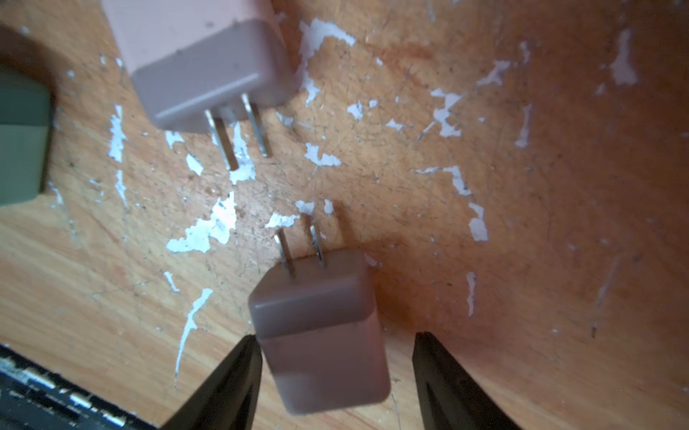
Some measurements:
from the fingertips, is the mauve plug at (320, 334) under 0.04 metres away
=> Yes
